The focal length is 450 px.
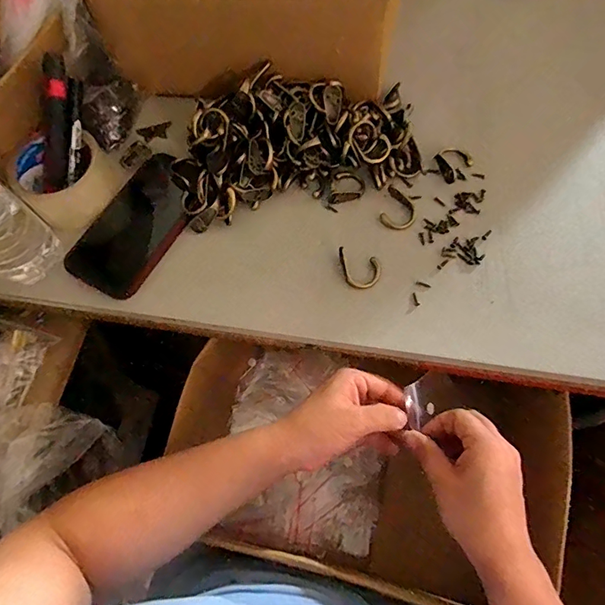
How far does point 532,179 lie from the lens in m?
0.46

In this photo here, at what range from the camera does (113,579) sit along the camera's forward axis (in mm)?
343

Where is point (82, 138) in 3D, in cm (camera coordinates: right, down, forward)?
(-22.0, -16.4, 44.5)

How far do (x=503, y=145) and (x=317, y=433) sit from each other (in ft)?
1.19

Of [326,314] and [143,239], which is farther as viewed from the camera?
[143,239]

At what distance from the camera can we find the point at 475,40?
538 mm

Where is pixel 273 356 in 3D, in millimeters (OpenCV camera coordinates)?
(-36, 67, 553)

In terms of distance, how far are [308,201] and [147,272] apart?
0.584ft

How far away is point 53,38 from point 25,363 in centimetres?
32.7

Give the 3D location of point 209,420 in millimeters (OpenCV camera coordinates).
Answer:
(-102, 129, 489)

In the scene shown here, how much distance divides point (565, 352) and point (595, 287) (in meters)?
0.07

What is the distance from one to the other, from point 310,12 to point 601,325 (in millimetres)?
392

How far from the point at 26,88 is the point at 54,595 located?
0.42 meters

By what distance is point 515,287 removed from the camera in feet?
1.35

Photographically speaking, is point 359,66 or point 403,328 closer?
point 403,328

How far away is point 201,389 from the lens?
0.47 meters

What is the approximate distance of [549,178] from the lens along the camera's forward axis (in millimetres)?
457

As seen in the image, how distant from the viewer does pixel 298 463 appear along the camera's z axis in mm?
375

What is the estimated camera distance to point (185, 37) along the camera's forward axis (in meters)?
0.46

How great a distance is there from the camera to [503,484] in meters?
0.33

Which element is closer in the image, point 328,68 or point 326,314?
point 326,314
